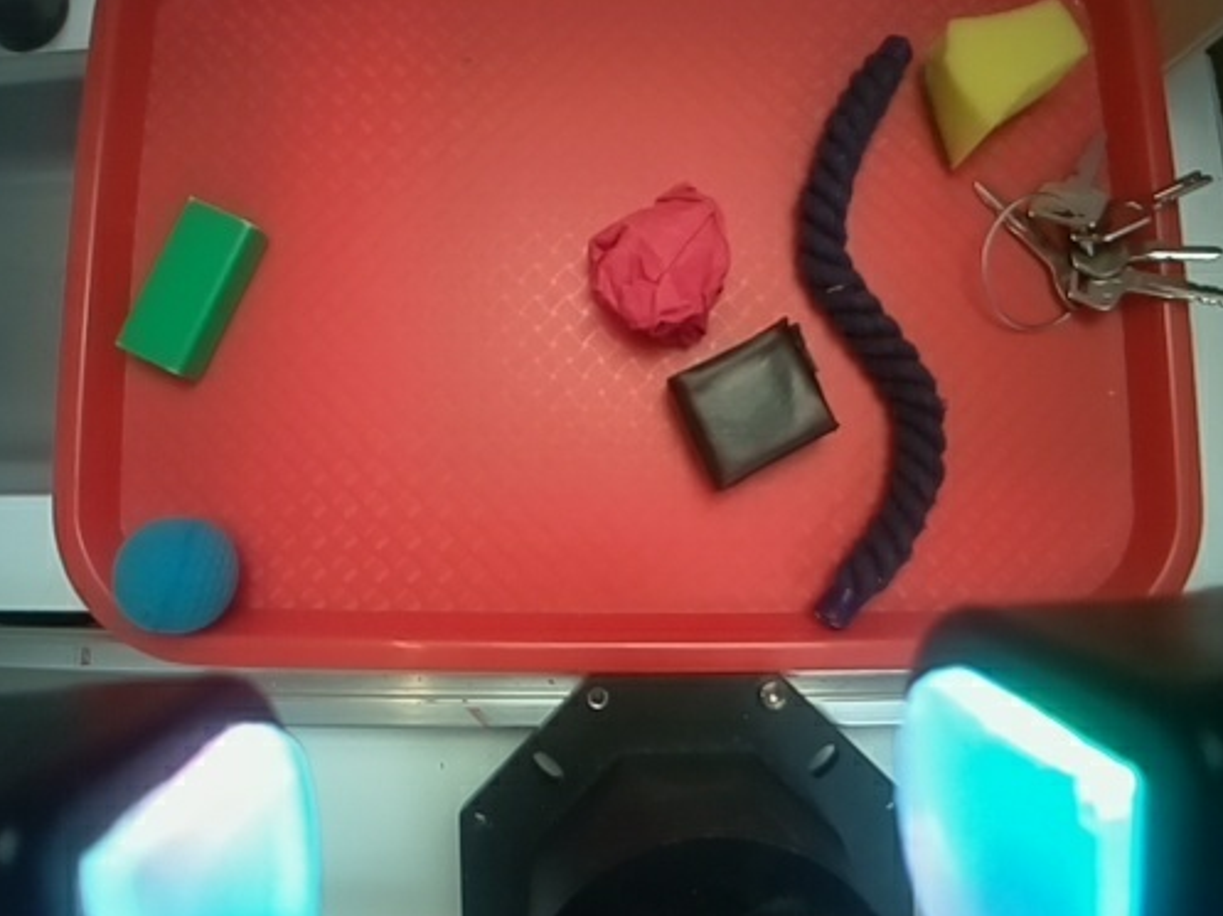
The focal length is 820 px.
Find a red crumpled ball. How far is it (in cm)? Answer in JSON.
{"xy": [665, 264], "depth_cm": 27.5}
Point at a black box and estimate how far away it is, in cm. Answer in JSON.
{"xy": [754, 405], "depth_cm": 27.8}
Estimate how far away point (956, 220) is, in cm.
30.3
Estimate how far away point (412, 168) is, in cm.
30.2
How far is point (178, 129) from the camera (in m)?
0.302
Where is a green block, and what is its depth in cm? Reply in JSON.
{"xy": [190, 284], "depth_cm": 28.6}
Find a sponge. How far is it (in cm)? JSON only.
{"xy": [1002, 77], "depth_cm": 28.2}
